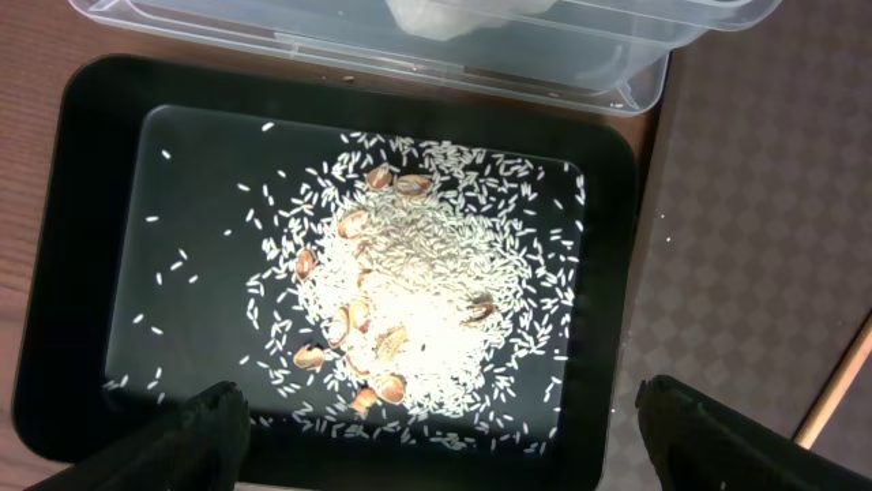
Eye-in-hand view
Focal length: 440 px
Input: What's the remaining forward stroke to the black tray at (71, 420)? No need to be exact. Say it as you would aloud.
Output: Eight centimetres
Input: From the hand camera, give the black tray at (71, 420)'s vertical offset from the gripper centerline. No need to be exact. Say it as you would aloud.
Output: Ten centimetres down
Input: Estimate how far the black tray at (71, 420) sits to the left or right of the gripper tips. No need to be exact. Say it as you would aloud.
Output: Eighteen centimetres to the left
